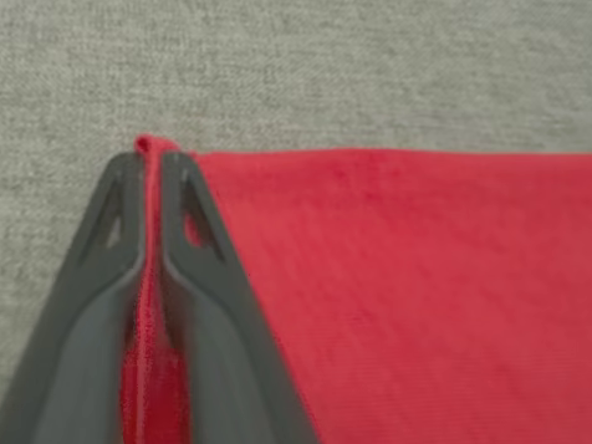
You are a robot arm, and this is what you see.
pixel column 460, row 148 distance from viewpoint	123mm
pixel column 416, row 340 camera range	101mm
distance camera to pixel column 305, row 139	114mm
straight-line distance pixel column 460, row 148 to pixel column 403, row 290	34mm
